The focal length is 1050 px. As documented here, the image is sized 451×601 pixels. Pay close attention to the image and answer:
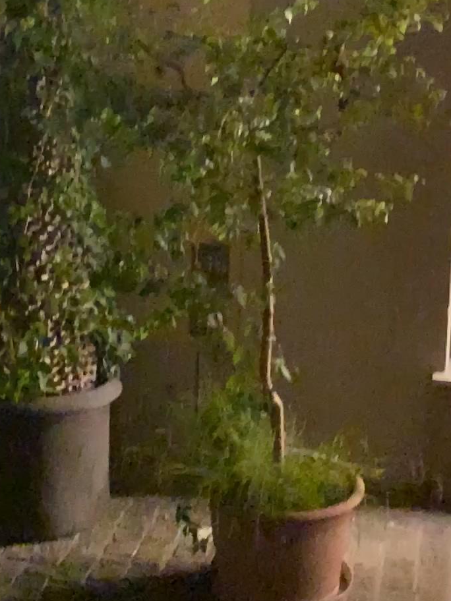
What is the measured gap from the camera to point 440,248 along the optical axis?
377 centimetres

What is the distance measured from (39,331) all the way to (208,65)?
1250 millimetres

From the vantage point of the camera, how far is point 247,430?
3005 mm

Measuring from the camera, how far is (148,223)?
124 inches

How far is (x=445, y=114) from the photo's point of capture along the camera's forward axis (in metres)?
3.56

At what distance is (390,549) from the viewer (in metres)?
3.49

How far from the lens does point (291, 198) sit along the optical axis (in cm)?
250

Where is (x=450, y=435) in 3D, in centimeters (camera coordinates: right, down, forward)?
(80, 48, 387)

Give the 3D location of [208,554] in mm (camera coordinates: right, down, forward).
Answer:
(-53, 740, 3106)

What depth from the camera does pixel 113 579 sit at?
3151 millimetres

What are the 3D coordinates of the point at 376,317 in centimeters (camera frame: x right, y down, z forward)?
(55, 6, 390)

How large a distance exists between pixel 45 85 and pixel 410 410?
5.80ft

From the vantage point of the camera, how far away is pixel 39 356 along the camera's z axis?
3.46 metres

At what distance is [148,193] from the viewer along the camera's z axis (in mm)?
3277
